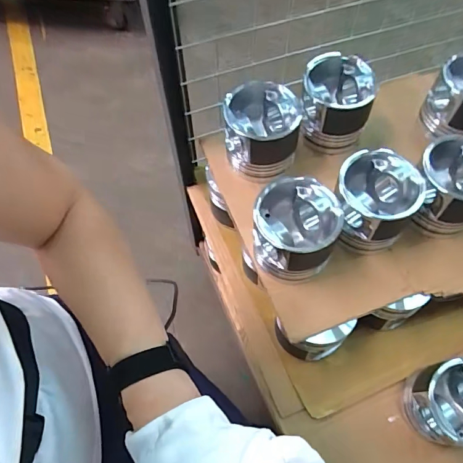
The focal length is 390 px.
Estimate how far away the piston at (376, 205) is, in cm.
56.8
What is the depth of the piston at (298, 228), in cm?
54.5
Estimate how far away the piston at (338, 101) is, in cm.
64.0
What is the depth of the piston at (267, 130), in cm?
60.4
